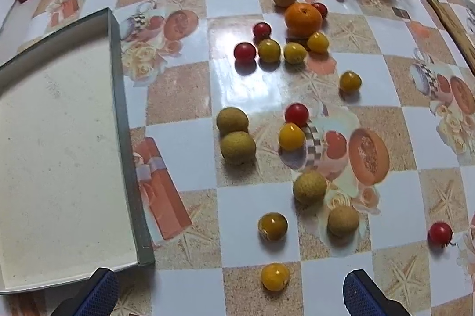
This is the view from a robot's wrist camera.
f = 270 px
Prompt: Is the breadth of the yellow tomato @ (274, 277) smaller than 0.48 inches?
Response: no

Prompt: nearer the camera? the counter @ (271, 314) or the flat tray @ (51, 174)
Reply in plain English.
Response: Of the counter @ (271, 314) and the flat tray @ (51, 174), the camera is closer to the counter.

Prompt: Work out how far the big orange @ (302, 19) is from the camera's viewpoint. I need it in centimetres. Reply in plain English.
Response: The distance between the lens and the big orange @ (302, 19) is 22 centimetres.

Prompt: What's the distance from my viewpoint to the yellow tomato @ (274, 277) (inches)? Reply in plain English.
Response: The yellow tomato @ (274, 277) lies at roughly 8 inches from the camera.

